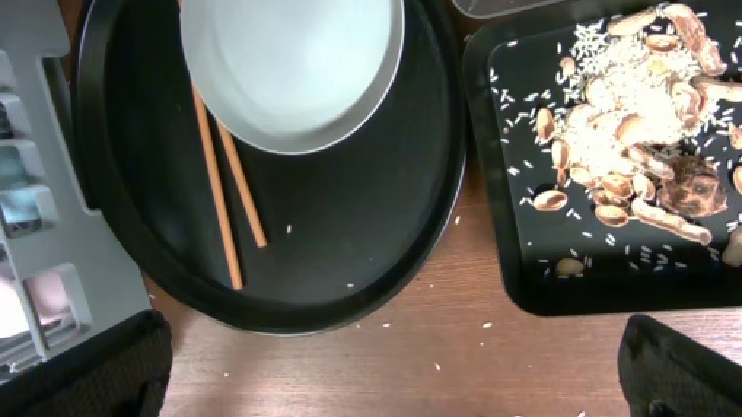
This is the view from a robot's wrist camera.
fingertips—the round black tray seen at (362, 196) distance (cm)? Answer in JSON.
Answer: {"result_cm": 27.4}
